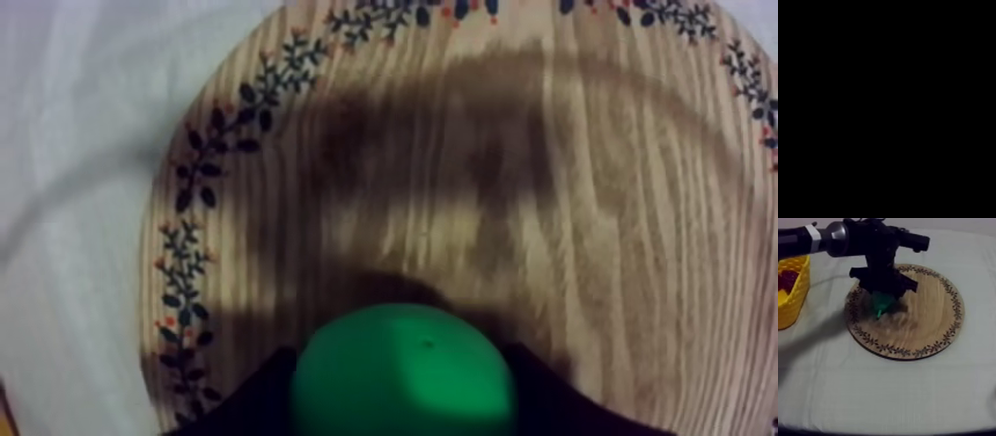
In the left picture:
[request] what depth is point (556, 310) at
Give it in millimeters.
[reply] 158 millimeters
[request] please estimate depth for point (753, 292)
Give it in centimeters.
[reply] 14.9 centimeters
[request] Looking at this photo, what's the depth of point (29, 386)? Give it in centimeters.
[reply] 18.3 centimeters
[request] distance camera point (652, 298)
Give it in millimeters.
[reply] 155 millimeters
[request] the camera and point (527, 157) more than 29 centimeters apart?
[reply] Nope
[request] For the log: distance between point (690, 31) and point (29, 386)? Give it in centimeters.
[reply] 37.7 centimeters
